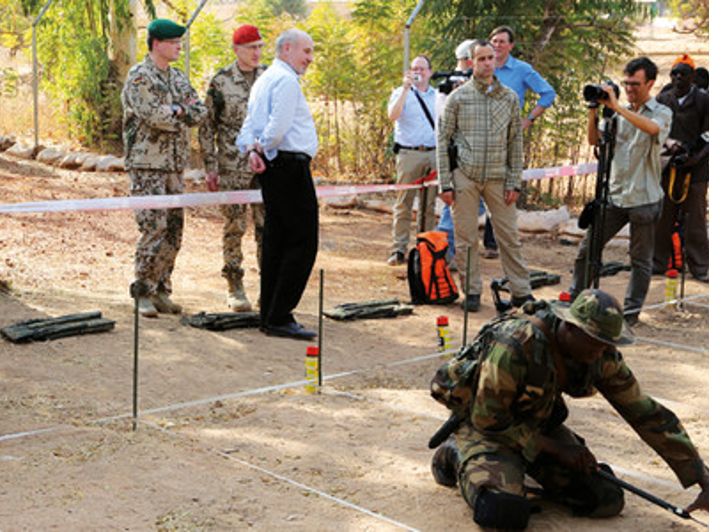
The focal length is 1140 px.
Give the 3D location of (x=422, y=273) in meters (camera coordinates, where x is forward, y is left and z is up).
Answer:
(9.24, -0.55, -0.06)

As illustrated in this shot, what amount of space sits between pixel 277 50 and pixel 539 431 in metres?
3.80

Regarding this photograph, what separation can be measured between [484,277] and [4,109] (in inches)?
596

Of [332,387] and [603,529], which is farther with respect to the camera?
[332,387]

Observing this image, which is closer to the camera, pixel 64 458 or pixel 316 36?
pixel 64 458

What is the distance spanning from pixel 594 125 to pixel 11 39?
24.9m

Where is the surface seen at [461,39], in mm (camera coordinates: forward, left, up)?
(13845, -1294, 2732)

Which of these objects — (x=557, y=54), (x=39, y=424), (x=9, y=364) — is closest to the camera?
(x=39, y=424)

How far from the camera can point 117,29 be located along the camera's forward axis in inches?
715

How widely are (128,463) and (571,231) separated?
861 centimetres

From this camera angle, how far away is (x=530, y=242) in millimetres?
12793

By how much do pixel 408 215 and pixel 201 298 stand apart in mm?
2513

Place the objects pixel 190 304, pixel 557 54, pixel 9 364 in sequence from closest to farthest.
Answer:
1. pixel 9 364
2. pixel 190 304
3. pixel 557 54

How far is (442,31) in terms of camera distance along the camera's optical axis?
1403cm

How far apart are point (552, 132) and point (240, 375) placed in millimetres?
8860

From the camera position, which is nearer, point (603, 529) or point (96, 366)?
point (603, 529)

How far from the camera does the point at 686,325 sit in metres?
9.01

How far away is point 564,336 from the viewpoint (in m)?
4.65

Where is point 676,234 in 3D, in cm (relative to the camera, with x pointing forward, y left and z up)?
(1020, -284, 27)

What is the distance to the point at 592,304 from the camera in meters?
4.55

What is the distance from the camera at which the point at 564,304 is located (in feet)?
16.3

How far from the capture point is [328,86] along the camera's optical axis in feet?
55.1

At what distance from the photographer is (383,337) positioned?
8.29m
